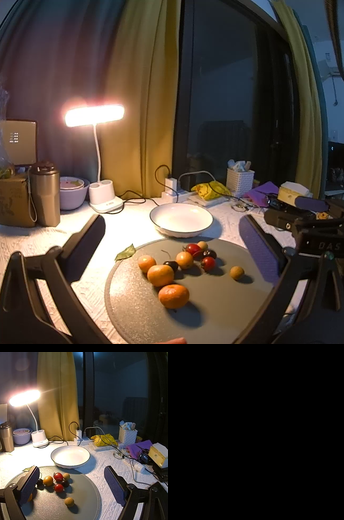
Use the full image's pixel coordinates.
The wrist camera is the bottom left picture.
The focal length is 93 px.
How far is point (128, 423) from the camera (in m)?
0.496
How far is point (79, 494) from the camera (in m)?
0.246
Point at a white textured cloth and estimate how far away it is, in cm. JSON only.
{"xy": [103, 463], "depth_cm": 39.5}
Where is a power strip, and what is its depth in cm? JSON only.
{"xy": [84, 440], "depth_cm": 58.0}
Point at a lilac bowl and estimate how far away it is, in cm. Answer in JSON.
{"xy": [22, 436], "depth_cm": 50.8}
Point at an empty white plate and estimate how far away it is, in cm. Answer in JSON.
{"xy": [70, 456], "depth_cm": 44.7}
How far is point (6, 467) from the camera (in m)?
0.335
